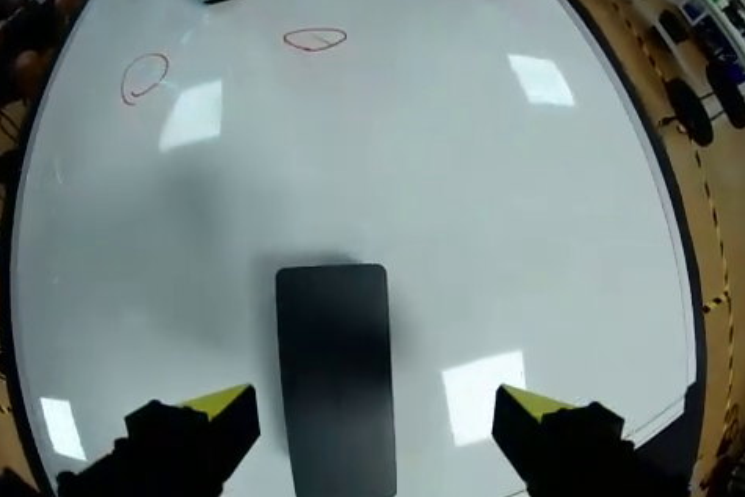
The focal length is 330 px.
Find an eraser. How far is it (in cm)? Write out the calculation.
Location: (336, 378)
Edges: (281, 387), (391, 381)
Span in the image = √((391 − 281)² + (387 − 381)²) = 110 px
Physical span ≈ 4.7 cm
Distance from the camera = focal length × physical span ÷ span in the image = 330 × 4.7 ÷ 110 = 14.1 cm
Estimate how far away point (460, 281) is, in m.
0.177
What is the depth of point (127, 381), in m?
0.159
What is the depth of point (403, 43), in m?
0.198
